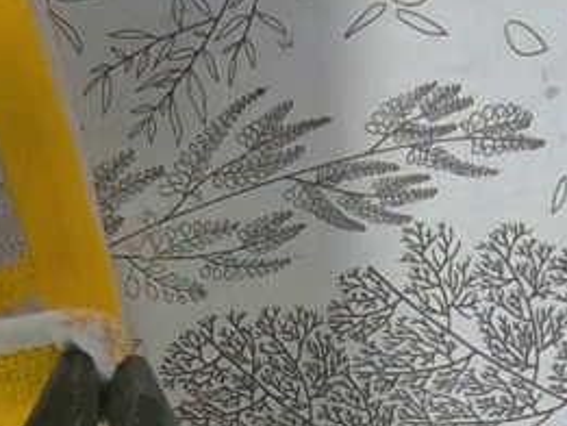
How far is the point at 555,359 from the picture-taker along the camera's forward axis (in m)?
0.21

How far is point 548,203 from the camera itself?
0.655ft

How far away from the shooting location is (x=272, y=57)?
18.5 cm

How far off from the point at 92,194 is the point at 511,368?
0.10 m

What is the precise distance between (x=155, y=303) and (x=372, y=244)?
1.80 inches

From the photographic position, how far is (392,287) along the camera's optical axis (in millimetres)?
200

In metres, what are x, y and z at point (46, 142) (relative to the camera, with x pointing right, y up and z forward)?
(-0.043, 0.013, 0.167)

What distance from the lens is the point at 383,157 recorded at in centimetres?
19.3

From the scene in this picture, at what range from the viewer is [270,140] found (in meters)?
0.19

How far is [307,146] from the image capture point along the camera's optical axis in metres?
0.19

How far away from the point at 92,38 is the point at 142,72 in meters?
0.01

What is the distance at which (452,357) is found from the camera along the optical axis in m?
0.20

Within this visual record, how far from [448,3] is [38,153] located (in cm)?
8.2

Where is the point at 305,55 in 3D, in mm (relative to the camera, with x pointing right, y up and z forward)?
(3, 30, 186)

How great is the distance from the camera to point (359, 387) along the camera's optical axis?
204 mm

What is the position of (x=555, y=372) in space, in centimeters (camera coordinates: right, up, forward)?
(5.6, -3.4, 20.9)
